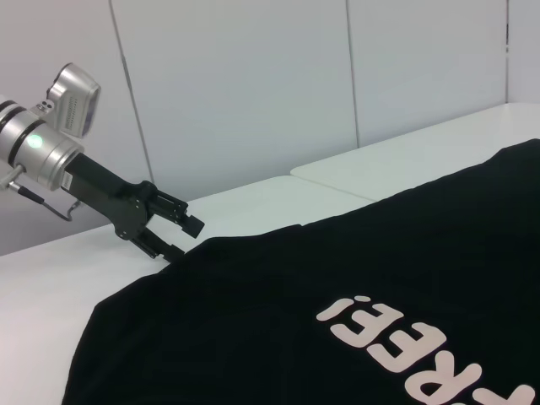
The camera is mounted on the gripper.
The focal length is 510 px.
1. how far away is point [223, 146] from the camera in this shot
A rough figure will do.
It's about 0.86 m away.
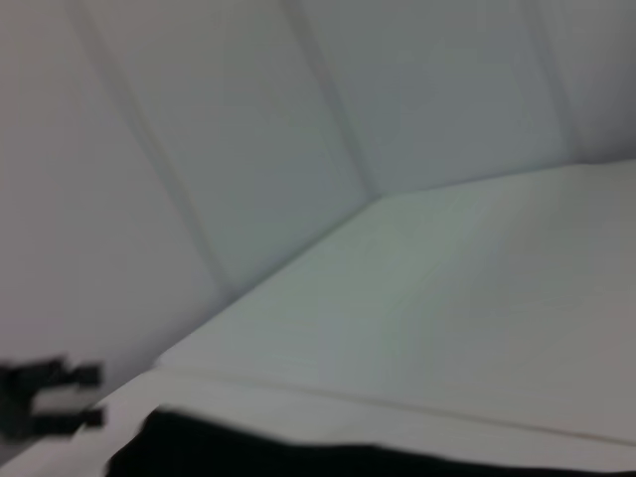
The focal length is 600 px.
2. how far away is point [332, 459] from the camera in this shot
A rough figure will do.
It's about 0.46 m away.
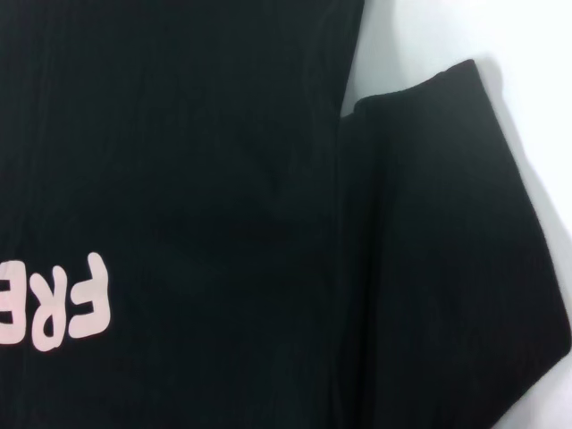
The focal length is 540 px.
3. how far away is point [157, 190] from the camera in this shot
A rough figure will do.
It's about 0.31 m away.
